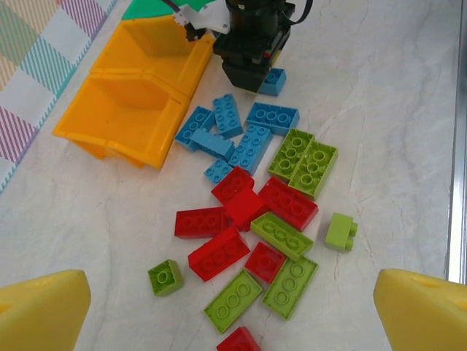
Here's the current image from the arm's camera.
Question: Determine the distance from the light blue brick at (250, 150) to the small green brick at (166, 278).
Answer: 189 millimetres.

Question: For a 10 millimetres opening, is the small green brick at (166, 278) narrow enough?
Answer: No.

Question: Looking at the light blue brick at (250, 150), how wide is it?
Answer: 36 millimetres.

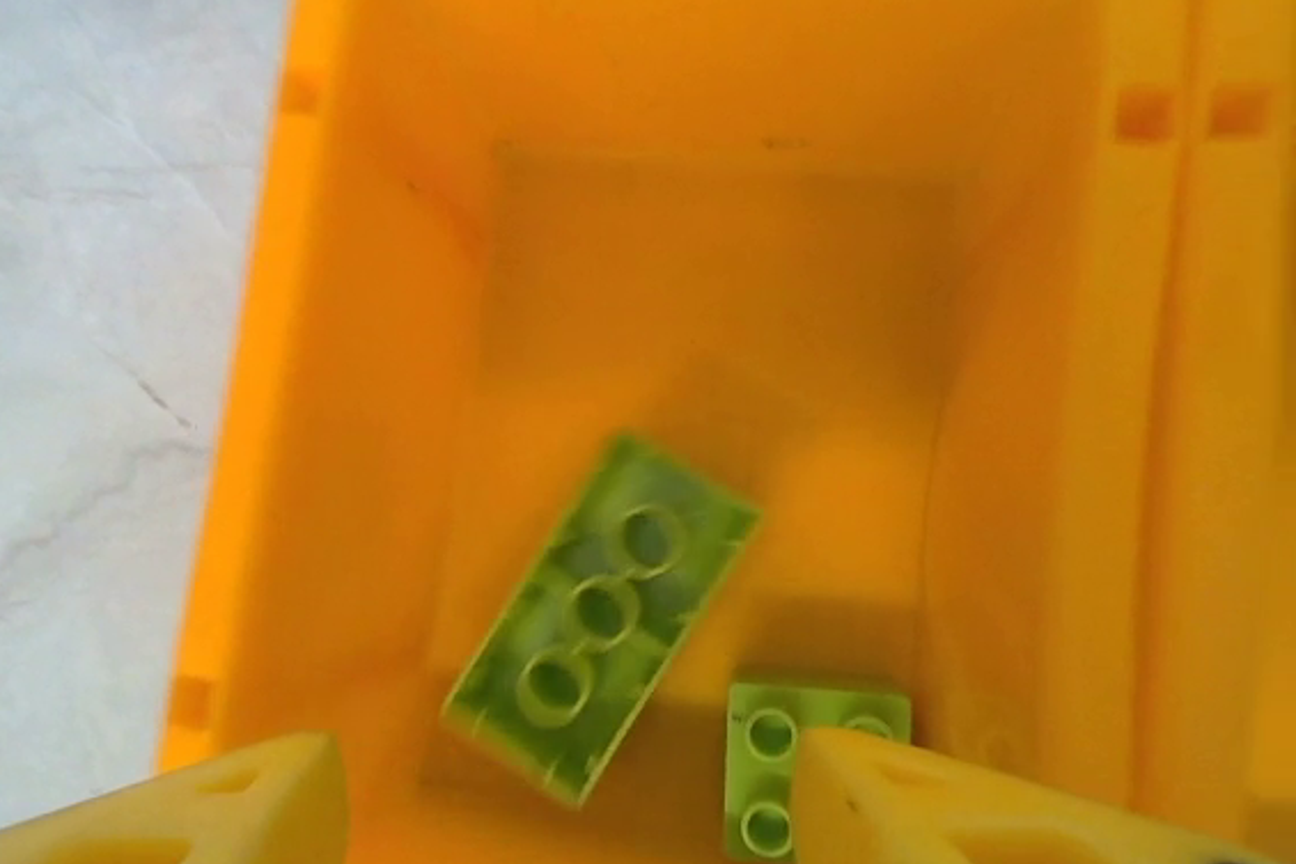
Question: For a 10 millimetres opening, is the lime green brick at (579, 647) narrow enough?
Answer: No.

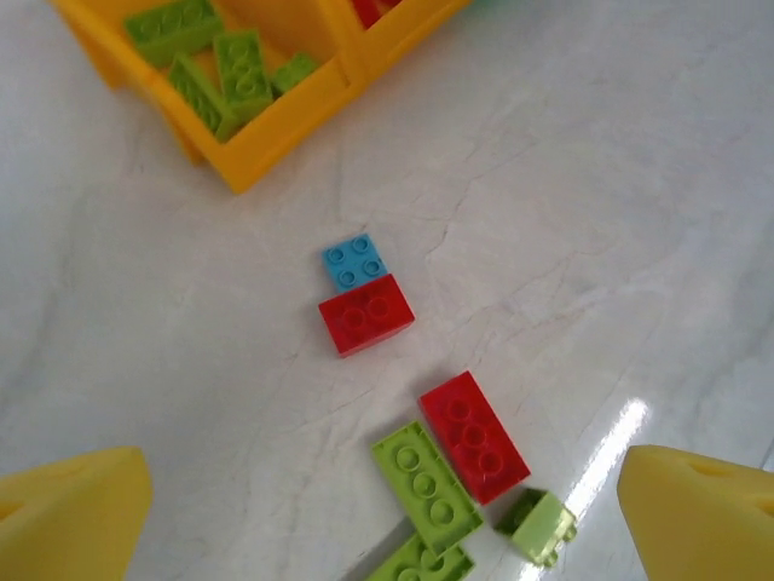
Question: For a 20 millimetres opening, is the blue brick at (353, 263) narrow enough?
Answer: No.

